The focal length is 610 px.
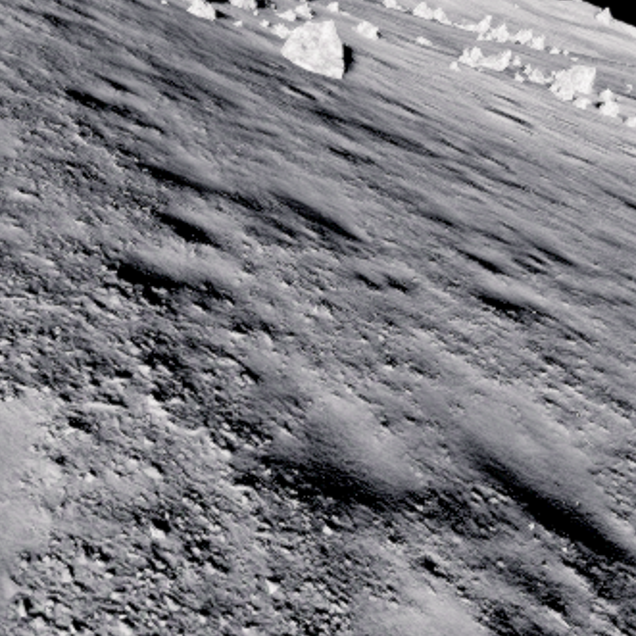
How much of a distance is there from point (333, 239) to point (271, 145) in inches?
108

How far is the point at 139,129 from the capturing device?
295 inches

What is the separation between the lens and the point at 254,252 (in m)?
5.99

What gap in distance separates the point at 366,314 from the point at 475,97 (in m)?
16.6

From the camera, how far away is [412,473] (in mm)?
4306

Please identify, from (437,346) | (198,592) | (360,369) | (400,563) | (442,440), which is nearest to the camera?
(198,592)

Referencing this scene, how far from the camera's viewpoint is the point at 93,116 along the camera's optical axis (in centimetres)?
728

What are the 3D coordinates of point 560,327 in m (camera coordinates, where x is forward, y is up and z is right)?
(7.25, -0.06, 2.80)

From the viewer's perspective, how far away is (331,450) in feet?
13.7

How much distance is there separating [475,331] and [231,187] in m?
3.18

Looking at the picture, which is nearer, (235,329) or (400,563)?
(400,563)

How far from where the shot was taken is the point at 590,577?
13.7 feet

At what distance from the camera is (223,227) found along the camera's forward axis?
6.17 metres

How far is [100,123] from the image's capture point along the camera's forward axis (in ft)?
23.5

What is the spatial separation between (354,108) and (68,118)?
24.4ft

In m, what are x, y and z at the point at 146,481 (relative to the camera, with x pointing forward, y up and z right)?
(3.44, -0.84, -0.91)

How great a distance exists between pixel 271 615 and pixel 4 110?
594 cm

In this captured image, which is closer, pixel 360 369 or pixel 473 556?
pixel 473 556

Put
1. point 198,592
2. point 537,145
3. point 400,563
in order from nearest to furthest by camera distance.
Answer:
point 198,592
point 400,563
point 537,145

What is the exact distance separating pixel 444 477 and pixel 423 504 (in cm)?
36

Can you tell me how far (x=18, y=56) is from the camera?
8028mm

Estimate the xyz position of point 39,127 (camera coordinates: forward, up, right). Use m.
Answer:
(6.46, 2.10, -3.05)

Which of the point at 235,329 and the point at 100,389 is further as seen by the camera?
the point at 235,329
